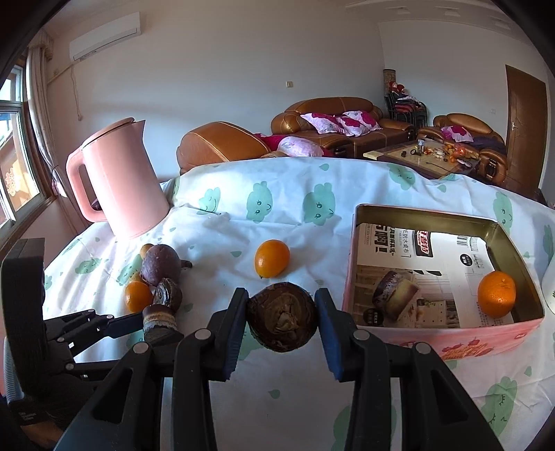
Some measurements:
* **camera depth of the round dark brown fruit at x=282, y=314:** 0.100 meters
* **the orange at x=272, y=256 measured width:** 0.035 meters
